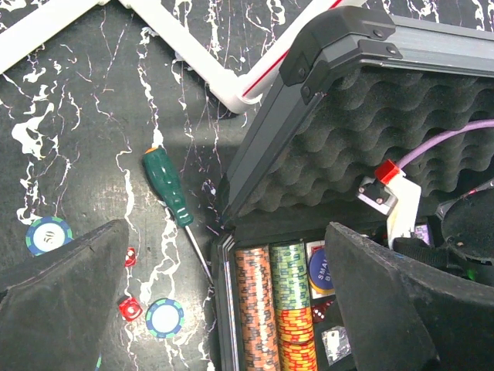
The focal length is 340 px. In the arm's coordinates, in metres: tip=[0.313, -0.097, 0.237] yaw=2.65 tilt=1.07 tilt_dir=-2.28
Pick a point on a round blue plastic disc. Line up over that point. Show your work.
Round blue plastic disc: pixel (49, 236)
Spot straight below the gripper: (149, 235)
Offset right in the image: about -0.096 m
Offset up in the image: about -0.001 m
Image right, in the arm's axes = (cos(yaw), sin(yaw)) = (cos(2.65), sin(2.65)) = (-0.882, 0.472)
Image up, in the arm's axes = (-sin(yaw), cos(yaw)) = (-0.472, -0.882)
Move = offset right * image right + offset up * image up = -0.096 * (-0.882, 0.472) + (-0.001) * (-0.472, -0.882) = (0.085, -0.044) m
Goal = tip + move = (0.313, -0.097) + (0.085, -0.044) = (0.398, -0.141) m
Distance to move = sqrt(0.085^2 + (-0.044)^2) = 0.096 m
Already lined up (within 0.02 m)? 0.096 >= 0.02, so no
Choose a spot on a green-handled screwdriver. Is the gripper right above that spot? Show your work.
Green-handled screwdriver: pixel (160, 169)
Spot straight below the gripper: (149, 235)
Offset right in the image: about 0.004 m
Offset up in the image: about 0.067 m
Image right, in the arm's axes = (cos(yaw), sin(yaw)) = (cos(2.65), sin(2.65)) = (-0.882, 0.472)
Image up, in the arm's axes = (-sin(yaw), cos(yaw)) = (-0.472, -0.882)
Move = offset right * image right + offset up * image up = 0.004 * (-0.882, 0.472) + 0.067 * (-0.472, -0.882) = (-0.035, -0.057) m
Goal = tip + move = (0.313, -0.097) + (-0.035, -0.057) = (0.278, -0.154) m
Distance to move = sqrt((-0.035)^2 + (-0.057)^2) = 0.067 m
Lined up (within 0.02 m)? 0.067 >= 0.02, so no
